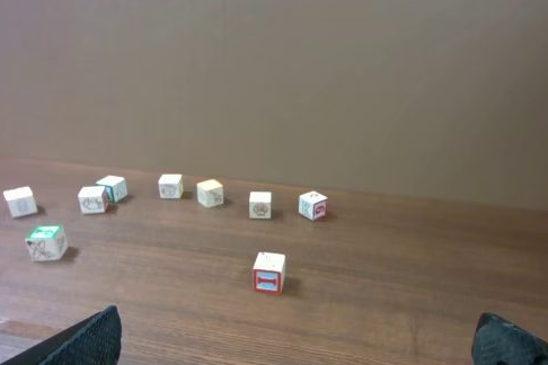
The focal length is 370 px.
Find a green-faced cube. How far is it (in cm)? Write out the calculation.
Position in the image: (46, 242)
Edge pixels: (46, 225), (46, 259)
Apparent size = 259 - 225 = 34 px
Physical size ~ 3.9 cm
Depth = focal length * physical size / apparent size = 370 * 3.9 / 34 = 42.4 cm
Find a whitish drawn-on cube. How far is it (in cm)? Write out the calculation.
Position in the image: (270, 266)
Edge pixels: (268, 252), (268, 292)
Apparent size = 292 - 252 = 40 px
Physical size ~ 4.1 cm
Depth = focal length * physical size / apparent size = 370 * 4.1 / 40 = 37.9 cm
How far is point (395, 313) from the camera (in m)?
0.363
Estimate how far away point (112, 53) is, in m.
0.597
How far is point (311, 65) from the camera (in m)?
0.557
